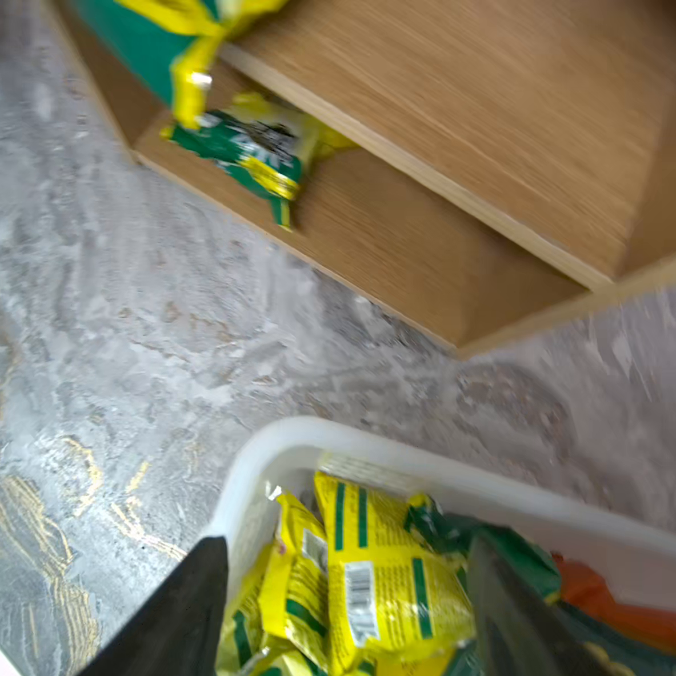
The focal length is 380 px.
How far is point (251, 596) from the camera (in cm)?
21.5
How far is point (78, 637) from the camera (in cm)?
25.4
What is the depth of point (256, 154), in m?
0.272
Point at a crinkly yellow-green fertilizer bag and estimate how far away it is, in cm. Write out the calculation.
Position in the image: (401, 610)
Endpoints: (328, 579), (451, 570)
Size in the image = √((451 - 328)² + (579 - 570)²) = 123 px
Real size ≈ 6.5 cm
Distance from the camera = focal length · real size / size in the image = 380 · 6.5 / 123 = 20.1 cm
